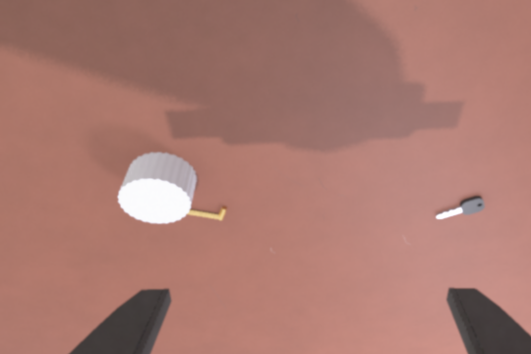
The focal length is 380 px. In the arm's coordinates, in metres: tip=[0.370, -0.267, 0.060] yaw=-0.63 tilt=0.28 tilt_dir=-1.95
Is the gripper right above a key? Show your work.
Key: pixel (465, 207)
Spot straight below the gripper: (296, 109)
Gap right in the image ≈ 0.135 m
Gap up in the image ≈ -0.105 m
Image right, in the arm's axes = (cos(yaw), sin(yaw)) = (cos(-0.63), sin(-0.63)) = (0.808, -0.589)
Image up, in the arm's axes = (-sin(yaw), cos(yaw)) = (0.589, 0.808)
Move = gap right × image right + gap up × image up = 0.135 × (0.808, -0.589) + (-0.105) × (0.589, 0.808) = (0.047, -0.164) m
Target = tip + move = (0.370, -0.267) + (0.047, -0.164) = (0.417, -0.431) m
Length of the move = √(0.047² + (-0.164)²) = 0.171 m
Lined up (within 0.02 m)? 0.171 ≥ 0.02, so no
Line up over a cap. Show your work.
Cap: pixel (157, 188)
Spot straight below the gripper: (296, 109)
Gap right in the image ≈ -0.089 m
Gap up in the image ≈ -0.040 m
Image right, in the arm's axes = (cos(yaw), sin(yaw)) = (cos(-0.63), sin(-0.63)) = (0.808, -0.589)
Image up, in the arm's axes = (-sin(yaw), cos(yaw)) = (0.589, 0.808)
Move = gap right × image right + gap up × image up = -0.089 × (0.808, -0.589) + (-0.040) × (0.589, 0.808) = (-0.095, 0.020) m
Target = tip + move = (0.370, -0.267) + (-0.095, 0.020) = (0.275, -0.247) m
Length of the move = √((-0.095)² + 0.020²) = 0.097 m
Already lined up (within 0.02 m)? 0.097 ≥ 0.02, so no
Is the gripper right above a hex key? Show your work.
Hex key: pixel (208, 214)
Spot straight below the gripper: (296, 109)
Gap right in the image ≈ -0.068 m
Gap up in the image ≈ -0.094 m
Image right, in the arm's axes = (cos(yaw), sin(yaw)) = (cos(-0.63), sin(-0.63)) = (0.808, -0.589)
Image up, in the arm's axes = (-sin(yaw), cos(yaw)) = (0.589, 0.808)
Move = gap right × image right + gap up × image up = -0.068 × (0.808, -0.589) + (-0.094) × (0.589, 0.808) = (-0.110, -0.036) m
Target = tip + move = (0.370, -0.267) + (-0.110, -0.036) = (0.260, -0.303) m
Length of the move = √((-0.110)² + (-0.036)²) = 0.116 m
Lined up (within 0.02 m)? 0.116 ≥ 0.02, so no
